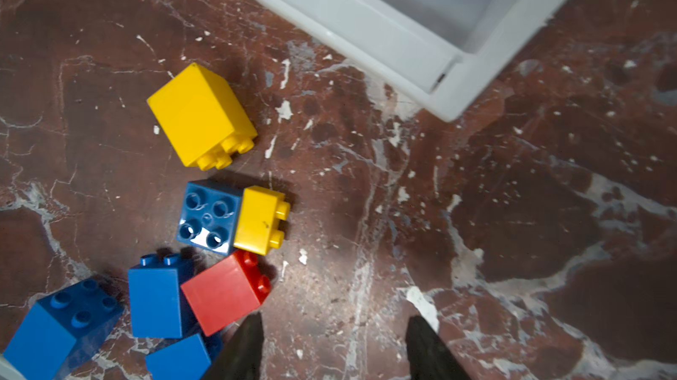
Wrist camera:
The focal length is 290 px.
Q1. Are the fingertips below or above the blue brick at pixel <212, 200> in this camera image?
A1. below

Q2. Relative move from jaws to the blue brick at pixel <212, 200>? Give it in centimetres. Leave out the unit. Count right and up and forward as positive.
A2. -6.7, +0.1, +6.9

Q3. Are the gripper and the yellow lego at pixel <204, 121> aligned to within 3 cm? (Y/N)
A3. N

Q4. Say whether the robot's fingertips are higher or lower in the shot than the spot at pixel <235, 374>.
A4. higher

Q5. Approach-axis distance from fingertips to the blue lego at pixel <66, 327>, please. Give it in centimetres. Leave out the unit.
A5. 3.8

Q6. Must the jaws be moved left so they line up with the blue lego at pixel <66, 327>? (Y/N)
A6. Y

